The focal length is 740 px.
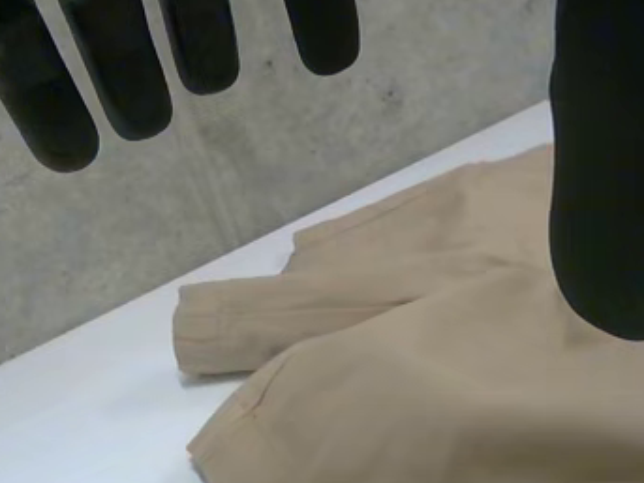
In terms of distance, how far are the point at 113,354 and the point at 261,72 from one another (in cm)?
30.4

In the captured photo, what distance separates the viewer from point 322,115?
0.74m

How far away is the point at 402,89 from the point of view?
77.1cm

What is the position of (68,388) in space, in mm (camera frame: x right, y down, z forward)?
(-185, 107, 533)

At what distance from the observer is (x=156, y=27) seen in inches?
26.16

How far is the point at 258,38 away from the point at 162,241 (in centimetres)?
21.3

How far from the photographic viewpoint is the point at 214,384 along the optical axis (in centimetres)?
45.8

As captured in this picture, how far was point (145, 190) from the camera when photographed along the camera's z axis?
0.68 m

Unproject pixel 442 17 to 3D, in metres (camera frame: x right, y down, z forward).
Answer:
(0.126, -0.235, 0.779)

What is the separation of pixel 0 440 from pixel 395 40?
0.52 metres

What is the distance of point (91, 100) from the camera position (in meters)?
0.65

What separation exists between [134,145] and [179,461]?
0.36 metres

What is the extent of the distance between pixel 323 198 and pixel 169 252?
0.17 m

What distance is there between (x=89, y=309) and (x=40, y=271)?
0.06 meters

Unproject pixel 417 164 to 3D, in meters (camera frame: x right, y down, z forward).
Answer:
(0.100, -0.081, 0.775)

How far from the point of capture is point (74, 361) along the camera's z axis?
58.1cm

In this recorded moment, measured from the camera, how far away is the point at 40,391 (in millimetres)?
546

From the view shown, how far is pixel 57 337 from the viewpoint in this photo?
0.66m
